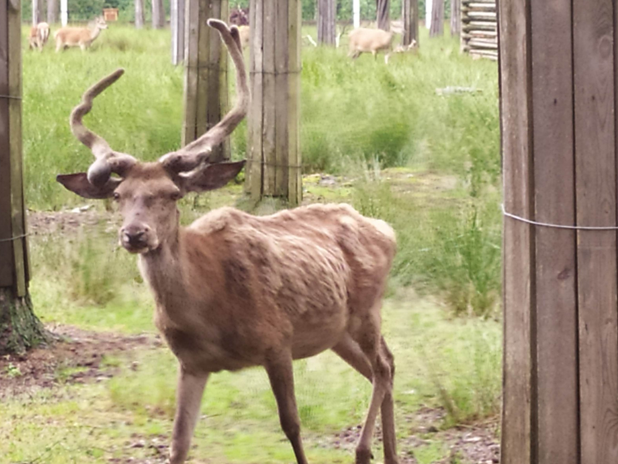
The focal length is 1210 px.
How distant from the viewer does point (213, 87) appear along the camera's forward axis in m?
13.5

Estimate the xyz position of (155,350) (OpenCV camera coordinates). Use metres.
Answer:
(-1.06, 0.82, 8.34)

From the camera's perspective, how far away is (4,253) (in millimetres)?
8140

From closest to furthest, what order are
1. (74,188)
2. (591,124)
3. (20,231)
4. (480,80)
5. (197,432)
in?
(591,124) < (74,188) < (197,432) < (20,231) < (480,80)

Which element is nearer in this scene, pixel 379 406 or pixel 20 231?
pixel 379 406

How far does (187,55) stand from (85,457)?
7848mm

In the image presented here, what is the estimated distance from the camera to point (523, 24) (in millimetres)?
3859

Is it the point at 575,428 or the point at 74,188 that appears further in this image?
the point at 74,188

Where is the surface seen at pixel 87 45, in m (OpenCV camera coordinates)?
(-6.53, -5.50, 35.65)

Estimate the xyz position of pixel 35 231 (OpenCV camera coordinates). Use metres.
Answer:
(-2.63, -0.01, 11.57)

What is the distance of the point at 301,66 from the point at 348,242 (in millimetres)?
12265

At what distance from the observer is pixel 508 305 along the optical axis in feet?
13.2

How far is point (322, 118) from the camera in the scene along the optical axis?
15.5 m

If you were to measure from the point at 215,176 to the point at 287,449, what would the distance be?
5.89 feet

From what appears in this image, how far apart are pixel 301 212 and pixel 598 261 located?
111 inches

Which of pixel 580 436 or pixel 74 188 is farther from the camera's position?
pixel 74 188

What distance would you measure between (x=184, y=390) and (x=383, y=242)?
1489mm

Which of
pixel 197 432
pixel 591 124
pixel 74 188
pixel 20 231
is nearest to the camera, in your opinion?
pixel 591 124

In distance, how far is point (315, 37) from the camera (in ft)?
159

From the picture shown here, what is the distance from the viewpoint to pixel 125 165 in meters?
5.34

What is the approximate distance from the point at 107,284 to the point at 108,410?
271 centimetres

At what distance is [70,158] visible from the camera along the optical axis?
13727 mm

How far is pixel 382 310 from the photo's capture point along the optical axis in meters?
9.26
